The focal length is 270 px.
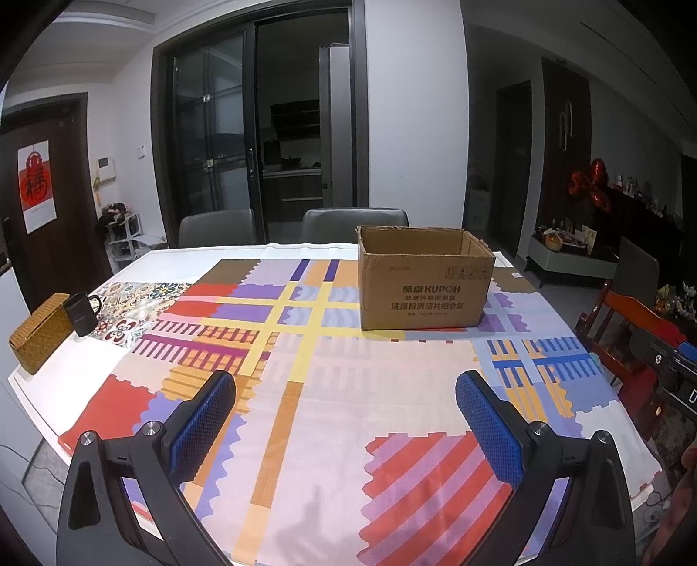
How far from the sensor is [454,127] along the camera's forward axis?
4.064 ft

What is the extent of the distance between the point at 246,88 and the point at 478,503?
2053mm

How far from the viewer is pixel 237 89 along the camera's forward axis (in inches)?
50.48

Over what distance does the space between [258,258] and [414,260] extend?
0.563m

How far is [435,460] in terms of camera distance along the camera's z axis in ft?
0.867

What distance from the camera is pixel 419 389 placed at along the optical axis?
1.196ft

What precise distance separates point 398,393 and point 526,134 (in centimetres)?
316.6

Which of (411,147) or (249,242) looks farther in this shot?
(411,147)

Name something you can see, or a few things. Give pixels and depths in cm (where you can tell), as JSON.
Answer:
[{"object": "woven basket", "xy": [39, 333]}, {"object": "open brown cardboard box", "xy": [425, 288], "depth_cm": 43.4}, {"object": "patterned tablecloth", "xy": [331, 392], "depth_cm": 36.8}, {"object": "black mug", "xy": [82, 314]}]

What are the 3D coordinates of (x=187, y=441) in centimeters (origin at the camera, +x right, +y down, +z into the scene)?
(-5.0, 4.6, 6.5)

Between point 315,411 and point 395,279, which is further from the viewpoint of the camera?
point 395,279

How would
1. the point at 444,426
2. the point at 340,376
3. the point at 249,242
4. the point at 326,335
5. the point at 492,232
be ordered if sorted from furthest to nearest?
the point at 492,232
the point at 249,242
the point at 326,335
the point at 340,376
the point at 444,426

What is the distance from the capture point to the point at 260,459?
271 mm

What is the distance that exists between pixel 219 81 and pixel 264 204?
1013mm

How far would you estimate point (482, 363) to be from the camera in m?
0.400

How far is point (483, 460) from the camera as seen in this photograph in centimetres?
25.2

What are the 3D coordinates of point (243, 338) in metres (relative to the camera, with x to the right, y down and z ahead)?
(-0.190, 0.080, 0.473)

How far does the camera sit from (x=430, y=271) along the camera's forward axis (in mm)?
417
